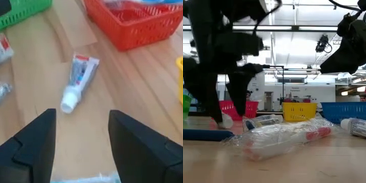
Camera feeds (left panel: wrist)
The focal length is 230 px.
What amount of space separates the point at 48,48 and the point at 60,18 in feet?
0.283

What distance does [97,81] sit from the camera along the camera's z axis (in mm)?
303

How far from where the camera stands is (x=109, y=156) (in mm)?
238

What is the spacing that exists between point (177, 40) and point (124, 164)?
307 mm

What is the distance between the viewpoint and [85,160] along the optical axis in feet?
0.770

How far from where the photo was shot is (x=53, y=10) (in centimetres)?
41.8

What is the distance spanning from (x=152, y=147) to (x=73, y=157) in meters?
0.176

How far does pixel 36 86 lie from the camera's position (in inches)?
11.72

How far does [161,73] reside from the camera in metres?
0.312

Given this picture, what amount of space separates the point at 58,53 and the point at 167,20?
15.7 cm

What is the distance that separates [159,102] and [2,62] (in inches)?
8.71

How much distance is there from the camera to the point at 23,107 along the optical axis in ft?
0.907

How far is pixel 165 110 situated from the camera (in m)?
0.274

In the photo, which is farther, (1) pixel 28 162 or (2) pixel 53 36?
(2) pixel 53 36

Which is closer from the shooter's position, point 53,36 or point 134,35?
point 134,35

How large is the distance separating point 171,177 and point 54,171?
18.6cm

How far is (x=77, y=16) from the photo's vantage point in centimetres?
40.4

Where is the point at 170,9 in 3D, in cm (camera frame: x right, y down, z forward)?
(11.3, -11.8, 34.0)

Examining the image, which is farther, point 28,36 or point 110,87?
point 28,36

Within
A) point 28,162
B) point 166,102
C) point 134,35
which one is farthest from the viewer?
point 134,35

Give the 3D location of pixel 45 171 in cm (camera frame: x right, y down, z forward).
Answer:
(-1.6, 2.7, 7.9)

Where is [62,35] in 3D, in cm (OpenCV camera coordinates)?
(-4.8, -9.1, 36.9)

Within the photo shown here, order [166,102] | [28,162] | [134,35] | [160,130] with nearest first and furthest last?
[28,162]
[160,130]
[166,102]
[134,35]
